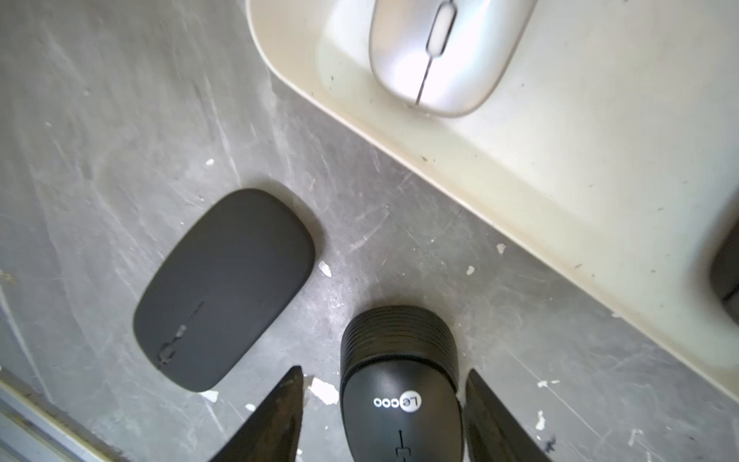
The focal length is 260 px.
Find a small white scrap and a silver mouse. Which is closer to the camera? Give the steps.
Small white scrap: pixel (324, 390), depth ≈ 15.2 cm
Silver mouse: pixel (442, 47), depth ≈ 10.0 cm
Compare the depths: 10.0 < 15.2
Answer: silver mouse
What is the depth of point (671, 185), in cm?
11.5
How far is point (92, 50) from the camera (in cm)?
13.5
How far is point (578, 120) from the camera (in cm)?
11.5
